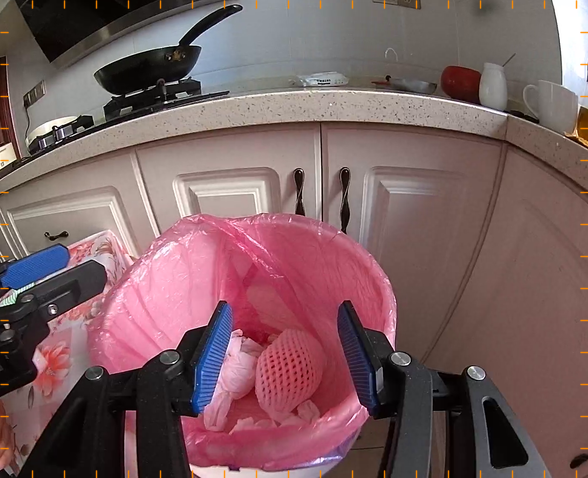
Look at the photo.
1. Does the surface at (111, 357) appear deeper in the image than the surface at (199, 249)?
no
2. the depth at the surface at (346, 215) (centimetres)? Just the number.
37.8
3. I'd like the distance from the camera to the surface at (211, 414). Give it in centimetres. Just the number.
26.0
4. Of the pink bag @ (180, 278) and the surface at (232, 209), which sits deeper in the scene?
surface at (232, 209)
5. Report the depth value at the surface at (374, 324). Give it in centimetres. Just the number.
17.8
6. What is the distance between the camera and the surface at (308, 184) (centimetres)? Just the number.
36.8
